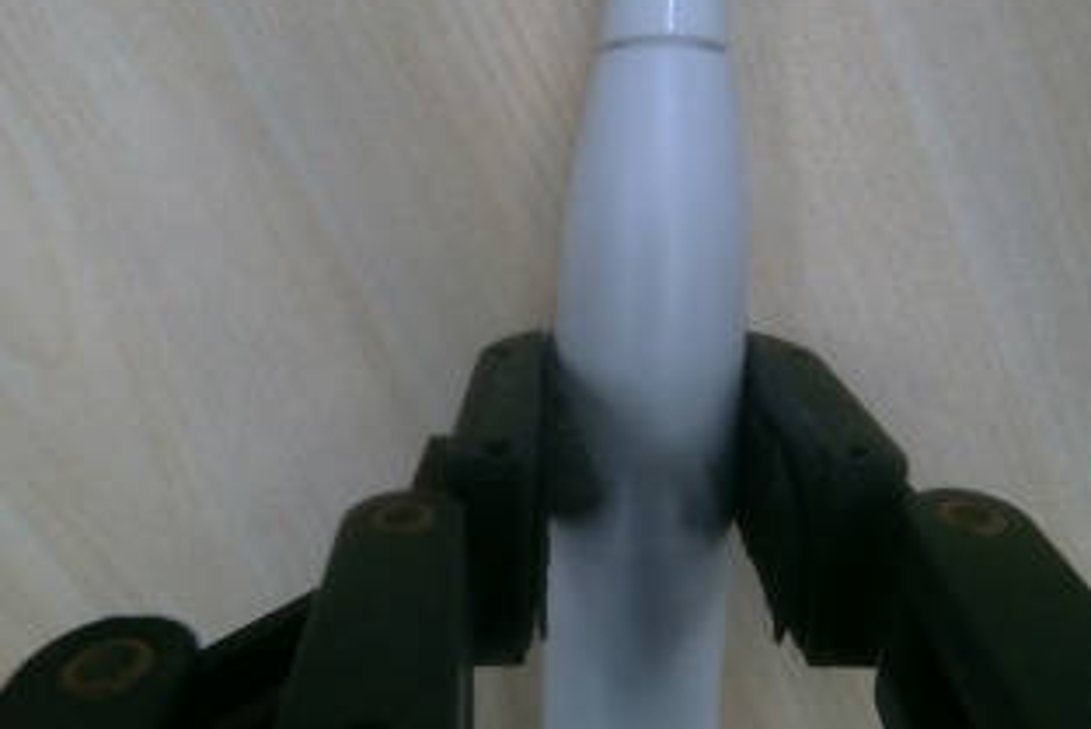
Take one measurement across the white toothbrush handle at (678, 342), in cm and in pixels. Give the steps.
Real size ≈ 2.1 cm
Edges: (559, 339), (743, 345)
Apparent size = √((743 − 559)² + (345 − 339)²) = 184 px
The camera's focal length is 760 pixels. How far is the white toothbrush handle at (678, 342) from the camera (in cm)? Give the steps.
Depth = focal length × real size ÷ apparent size = 760 × 2.1 ÷ 184 = 8.7 cm
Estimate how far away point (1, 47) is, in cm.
10.8
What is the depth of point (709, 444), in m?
0.086
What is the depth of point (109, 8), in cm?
10.7
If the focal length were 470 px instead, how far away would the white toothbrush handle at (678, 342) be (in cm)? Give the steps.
Depth = focal length × real size ÷ apparent size = 470 × 2.1 ÷ 184 = 5.4 cm
